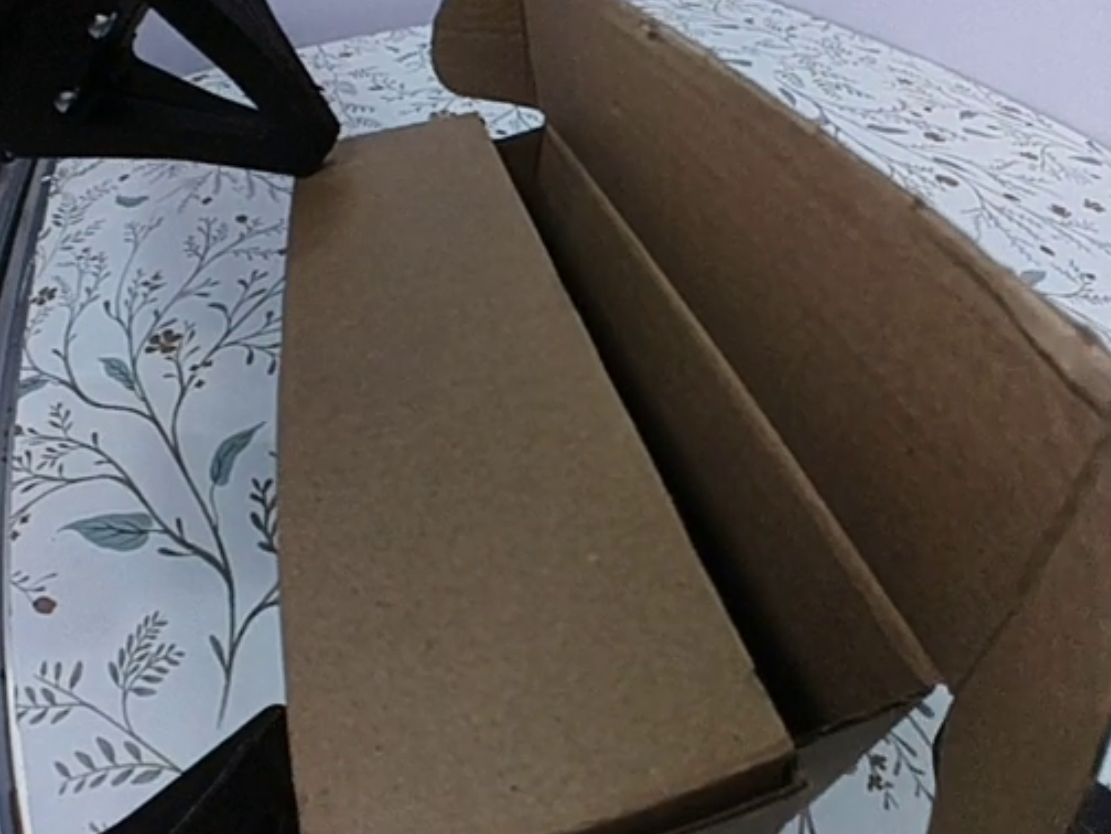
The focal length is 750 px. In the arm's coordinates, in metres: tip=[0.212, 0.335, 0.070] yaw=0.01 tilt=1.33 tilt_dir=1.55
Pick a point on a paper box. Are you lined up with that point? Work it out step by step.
Paper box: at (477, 501)
Where the gripper would land, going straight down: (620, 751)
Error right in the image: about -0.020 m
Error up in the image: about 0.021 m
Image right, in the arm's axes = (cos(yaw), sin(yaw)) = (cos(0.01), sin(0.01)) = (1.000, 0.010)
Image up, in the arm's axes = (-sin(yaw), cos(yaw)) = (-0.010, 1.000)
Move = error right * image right + error up * image up = -0.020 * (1.000, 0.010) + 0.021 * (-0.010, 1.000) = (-0.020, 0.021) m
Goal = tip + move = (0.212, 0.335) + (-0.020, 0.021) = (0.192, 0.356) m
Length of the move = sqrt((-0.020)^2 + 0.021^2) = 0.029 m
Lined up (within 0.02 m)? 0.029 >= 0.02, so no
